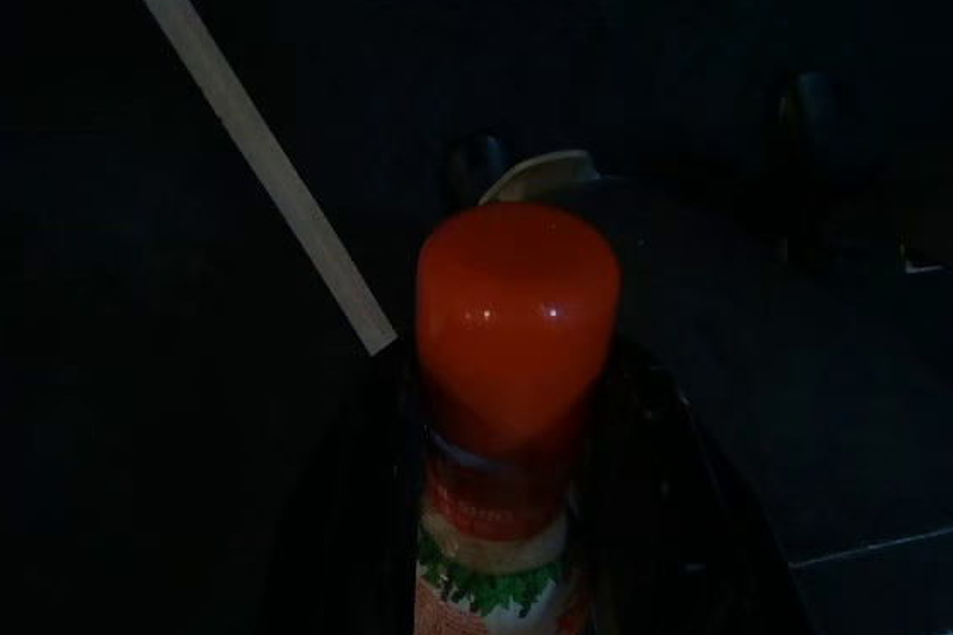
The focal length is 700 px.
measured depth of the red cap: 77 millimetres
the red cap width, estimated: 23 millimetres
